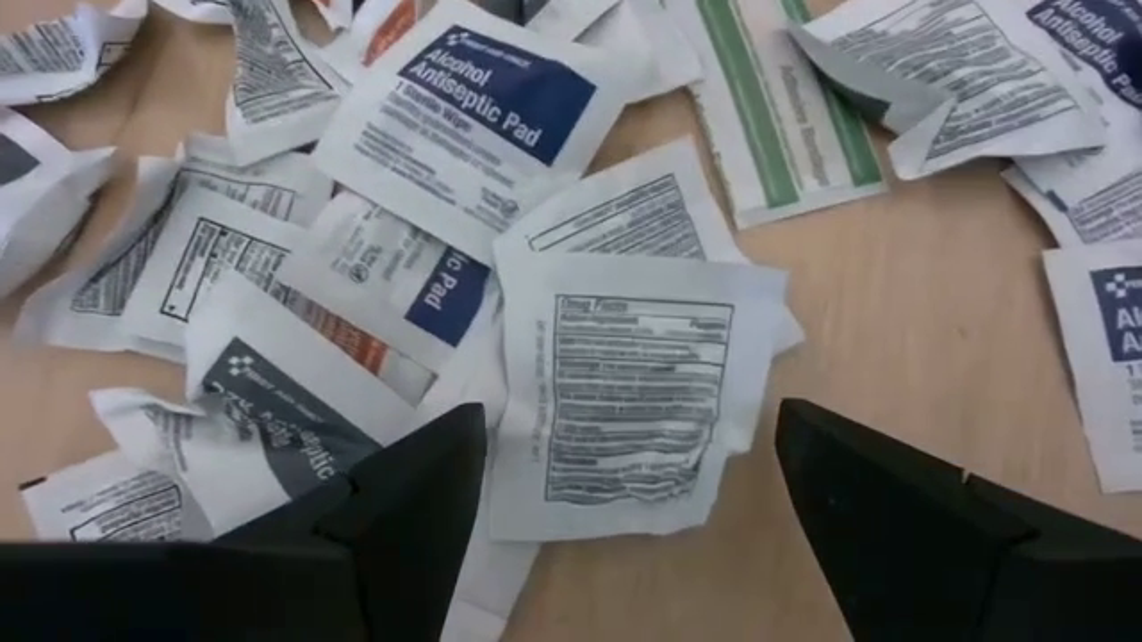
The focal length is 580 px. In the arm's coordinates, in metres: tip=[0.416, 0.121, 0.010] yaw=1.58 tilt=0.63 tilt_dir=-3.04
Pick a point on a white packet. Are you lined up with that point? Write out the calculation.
White packet: pixel (634, 396)
Going straight down, the gripper lands at: (630, 421)
Gap right in the image ~ 0.001 m
Gap up in the image ~ 0.005 m
Image right, in the arm's axes = (cos(yaw), sin(yaw)) = (cos(1.58), sin(1.58)) = (-0.009, 1.000)
Image up, in the arm's axes = (-sin(yaw), cos(yaw)) = (-1.000, -0.009)
Move = gap right * image right + gap up * image up = 0.001 * (-0.009, 1.000) + 0.005 * (-1.000, -0.009) = (-0.005, 0.001) m
Target = tip + move = (0.416, 0.121) + (-0.005, 0.001) = (0.411, 0.122) m
Length of the move = sqrt((-0.005)**2 + 0.001**2) = 0.005 m
Lined up (within 0.02 m)? 0.005 < 0.02, so yes
